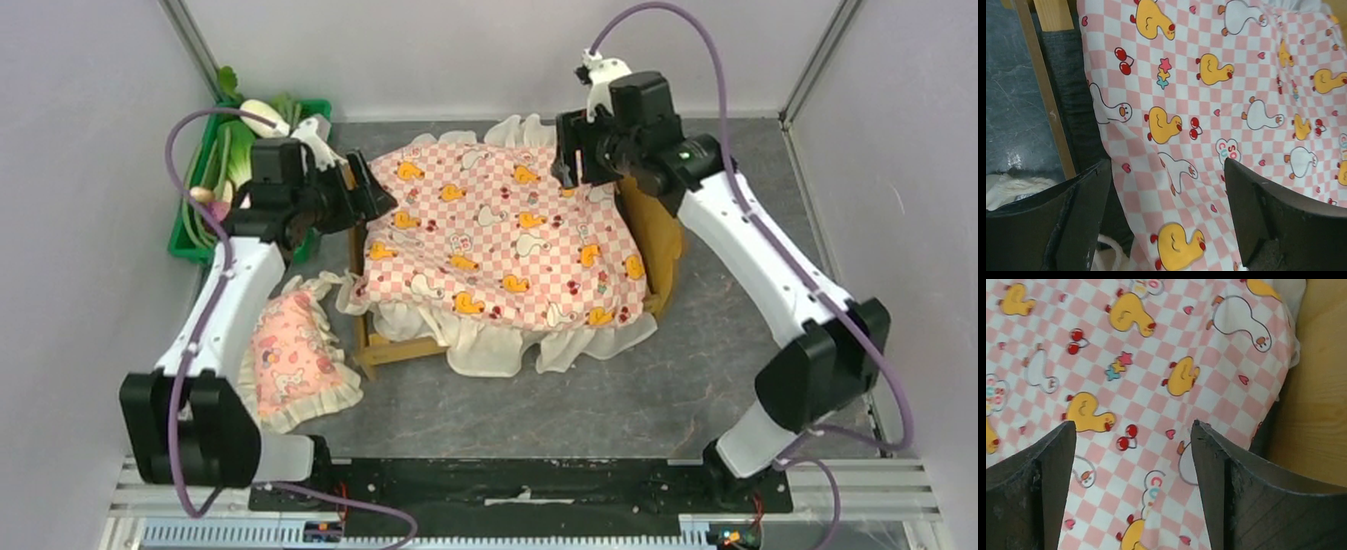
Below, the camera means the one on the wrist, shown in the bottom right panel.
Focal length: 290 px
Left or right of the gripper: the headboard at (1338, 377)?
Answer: I'm going with right.
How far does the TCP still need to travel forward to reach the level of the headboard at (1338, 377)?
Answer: Approx. 0.048 m.
